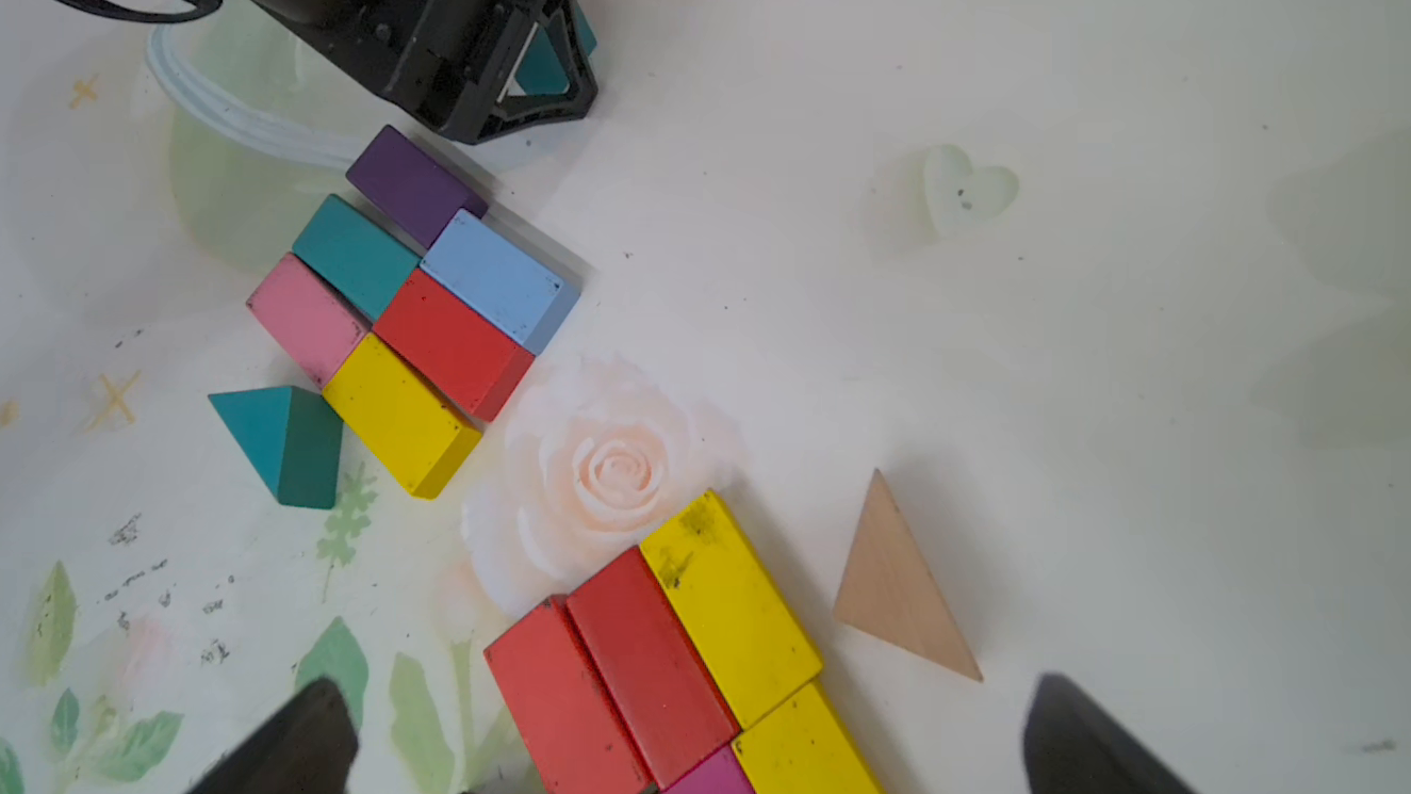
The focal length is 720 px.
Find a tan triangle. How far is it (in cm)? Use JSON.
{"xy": [890, 601], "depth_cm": 19.7}
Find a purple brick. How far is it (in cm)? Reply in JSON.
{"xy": [400, 179], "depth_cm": 30.0}
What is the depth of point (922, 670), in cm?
21.5
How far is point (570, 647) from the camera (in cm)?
22.7
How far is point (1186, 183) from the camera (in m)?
0.239
